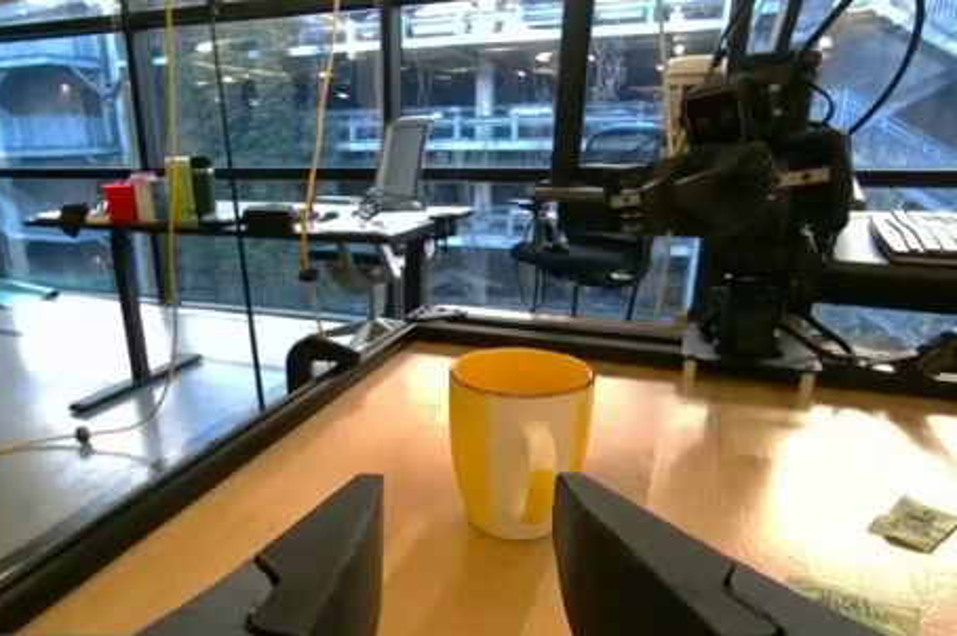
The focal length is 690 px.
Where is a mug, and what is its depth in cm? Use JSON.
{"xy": [525, 451], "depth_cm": 38.3}
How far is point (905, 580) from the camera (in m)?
0.383
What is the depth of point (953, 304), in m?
0.863
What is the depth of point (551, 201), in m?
1.133
